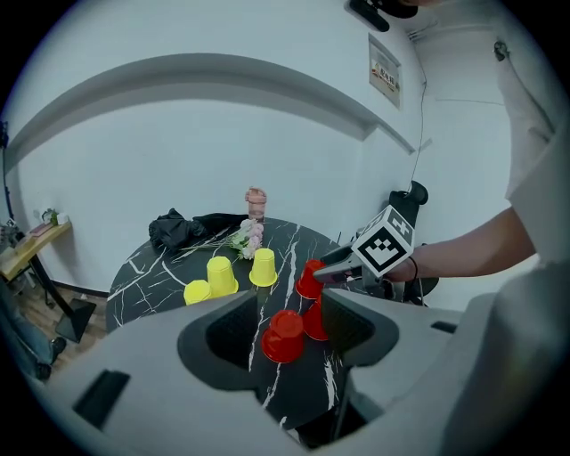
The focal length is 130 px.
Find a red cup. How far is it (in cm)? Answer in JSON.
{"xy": [307, 287], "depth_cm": 29.4}
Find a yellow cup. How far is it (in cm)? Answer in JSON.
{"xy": [262, 276], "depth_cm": 31.2}
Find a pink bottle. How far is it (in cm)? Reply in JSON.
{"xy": [256, 197], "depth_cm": 57.1}
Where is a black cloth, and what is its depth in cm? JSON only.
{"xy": [171, 230], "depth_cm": 36.1}
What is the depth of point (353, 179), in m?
0.95
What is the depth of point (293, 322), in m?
0.17
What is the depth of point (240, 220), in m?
0.63
